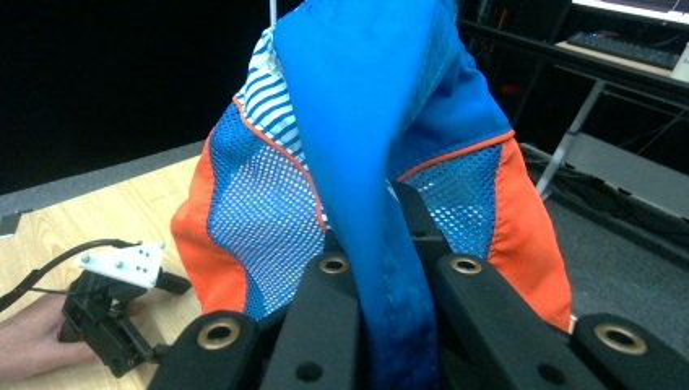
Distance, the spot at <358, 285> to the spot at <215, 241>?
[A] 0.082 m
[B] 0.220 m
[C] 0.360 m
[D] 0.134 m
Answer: A
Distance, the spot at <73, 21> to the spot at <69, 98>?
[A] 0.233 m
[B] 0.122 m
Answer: A
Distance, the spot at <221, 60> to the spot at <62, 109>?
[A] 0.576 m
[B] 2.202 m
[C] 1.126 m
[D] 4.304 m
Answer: A
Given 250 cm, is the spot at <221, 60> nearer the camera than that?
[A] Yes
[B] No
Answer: A
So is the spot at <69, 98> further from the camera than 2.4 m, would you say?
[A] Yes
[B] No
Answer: B
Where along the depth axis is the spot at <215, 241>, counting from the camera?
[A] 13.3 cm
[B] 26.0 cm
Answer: A
